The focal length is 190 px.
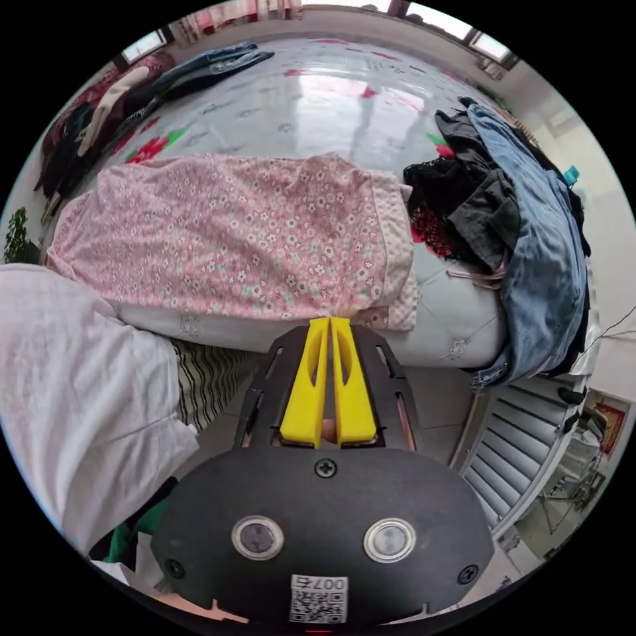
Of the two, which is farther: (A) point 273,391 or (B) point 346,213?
(B) point 346,213

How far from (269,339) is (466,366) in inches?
12.72

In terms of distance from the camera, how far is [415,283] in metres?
0.216

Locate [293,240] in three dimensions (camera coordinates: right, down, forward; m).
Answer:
(-0.029, -0.103, 0.216)

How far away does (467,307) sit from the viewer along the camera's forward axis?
0.221 m

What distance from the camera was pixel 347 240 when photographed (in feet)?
0.689

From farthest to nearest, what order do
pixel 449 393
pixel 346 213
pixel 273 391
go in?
1. pixel 449 393
2. pixel 346 213
3. pixel 273 391

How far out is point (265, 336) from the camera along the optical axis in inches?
8.89

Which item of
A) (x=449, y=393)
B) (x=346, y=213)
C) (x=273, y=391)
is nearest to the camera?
(x=273, y=391)

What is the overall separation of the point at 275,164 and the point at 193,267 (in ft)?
0.633

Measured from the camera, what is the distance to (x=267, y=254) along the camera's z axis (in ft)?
0.686

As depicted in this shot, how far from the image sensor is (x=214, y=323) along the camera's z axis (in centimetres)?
22.2

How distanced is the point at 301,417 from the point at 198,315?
0.222 m

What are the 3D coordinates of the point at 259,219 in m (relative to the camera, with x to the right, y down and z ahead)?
(-0.075, -0.137, 0.216)

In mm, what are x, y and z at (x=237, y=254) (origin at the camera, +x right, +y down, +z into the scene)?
(-100, -88, 213)

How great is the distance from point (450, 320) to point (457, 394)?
1.445 meters

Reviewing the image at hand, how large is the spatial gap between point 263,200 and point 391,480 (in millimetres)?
294

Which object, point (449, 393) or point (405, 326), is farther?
point (449, 393)

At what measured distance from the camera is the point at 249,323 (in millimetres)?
221

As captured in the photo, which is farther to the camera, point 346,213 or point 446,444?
point 446,444

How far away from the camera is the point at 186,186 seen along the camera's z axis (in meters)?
0.212

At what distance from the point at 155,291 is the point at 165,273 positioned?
3.2 cm

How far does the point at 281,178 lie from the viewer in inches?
8.52
